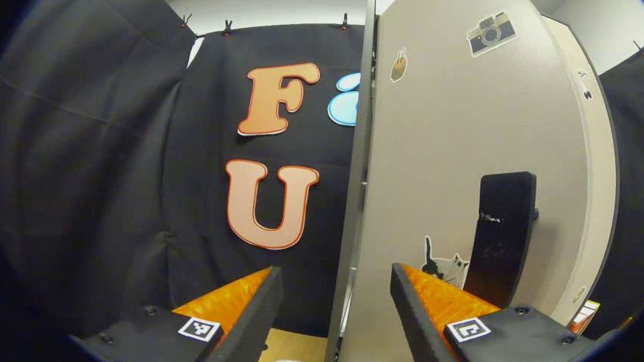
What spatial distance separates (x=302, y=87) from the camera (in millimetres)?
796

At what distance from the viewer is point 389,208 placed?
258 millimetres

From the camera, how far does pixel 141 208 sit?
638 mm

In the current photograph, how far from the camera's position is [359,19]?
830 millimetres

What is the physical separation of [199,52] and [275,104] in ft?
1.744

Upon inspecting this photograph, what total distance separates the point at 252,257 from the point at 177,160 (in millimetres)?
471

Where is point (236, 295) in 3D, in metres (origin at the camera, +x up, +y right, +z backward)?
(-0.067, -0.044, -0.105)

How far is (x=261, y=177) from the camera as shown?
77.1cm

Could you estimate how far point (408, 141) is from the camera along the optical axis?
0.788 feet

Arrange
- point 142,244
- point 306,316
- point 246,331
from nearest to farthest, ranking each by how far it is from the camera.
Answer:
point 246,331 → point 142,244 → point 306,316

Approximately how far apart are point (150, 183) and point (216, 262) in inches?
16.24

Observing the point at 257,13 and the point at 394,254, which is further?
the point at 257,13

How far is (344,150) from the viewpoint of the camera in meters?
0.749

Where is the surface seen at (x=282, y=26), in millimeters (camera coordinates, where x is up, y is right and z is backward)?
(775, -191, -858)

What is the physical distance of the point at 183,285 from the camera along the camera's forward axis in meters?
0.744

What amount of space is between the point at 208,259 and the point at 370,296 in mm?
775

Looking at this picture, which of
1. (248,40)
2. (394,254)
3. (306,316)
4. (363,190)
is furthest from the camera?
(248,40)

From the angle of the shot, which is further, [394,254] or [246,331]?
[394,254]

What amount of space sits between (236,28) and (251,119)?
0.613 meters

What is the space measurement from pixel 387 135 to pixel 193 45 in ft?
3.562

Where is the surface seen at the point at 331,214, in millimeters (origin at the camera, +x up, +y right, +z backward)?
(-120, 29, -738)

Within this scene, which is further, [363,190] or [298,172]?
[298,172]

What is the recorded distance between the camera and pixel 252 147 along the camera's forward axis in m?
0.788
